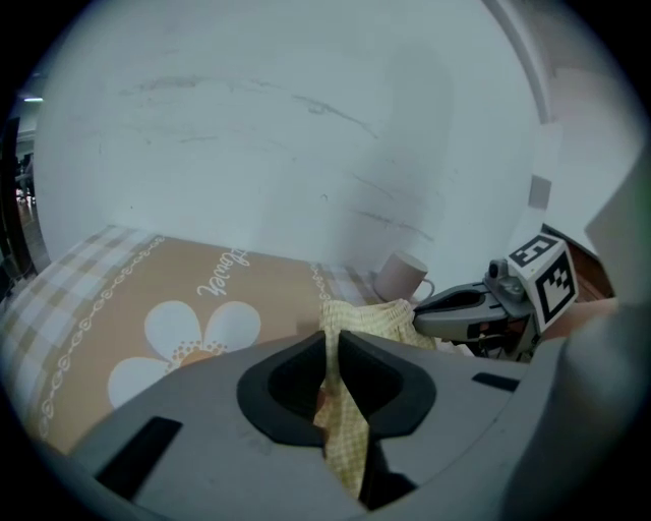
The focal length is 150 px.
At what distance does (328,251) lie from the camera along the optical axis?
333 millimetres

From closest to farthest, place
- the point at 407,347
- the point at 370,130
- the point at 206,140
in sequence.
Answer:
1. the point at 407,347
2. the point at 206,140
3. the point at 370,130

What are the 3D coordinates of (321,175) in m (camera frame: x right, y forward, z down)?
(-0.012, 0.252, -0.148)

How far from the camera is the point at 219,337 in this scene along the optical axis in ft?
0.425

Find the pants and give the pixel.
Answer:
[345,406]

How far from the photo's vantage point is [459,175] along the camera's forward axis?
0.321m

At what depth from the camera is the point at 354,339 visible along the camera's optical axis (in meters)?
0.094

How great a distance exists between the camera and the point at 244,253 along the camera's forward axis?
0.880 ft

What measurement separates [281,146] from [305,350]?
0.276m

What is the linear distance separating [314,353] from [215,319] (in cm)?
13.2

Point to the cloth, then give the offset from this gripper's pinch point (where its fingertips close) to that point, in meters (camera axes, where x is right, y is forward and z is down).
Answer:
[370, 316], offset (0.035, 0.038, 0.005)

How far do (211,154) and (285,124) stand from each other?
0.423ft

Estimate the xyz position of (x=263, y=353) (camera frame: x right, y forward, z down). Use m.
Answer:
(-0.034, 0.070, 0.050)

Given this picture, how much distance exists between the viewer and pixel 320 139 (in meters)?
0.220

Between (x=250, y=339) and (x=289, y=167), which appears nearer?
(x=250, y=339)

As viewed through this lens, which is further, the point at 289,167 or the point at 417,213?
the point at 417,213

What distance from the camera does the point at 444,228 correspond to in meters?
0.400

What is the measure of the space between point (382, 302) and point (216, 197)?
0.365 m

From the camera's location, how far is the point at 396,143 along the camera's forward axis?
9.81 inches
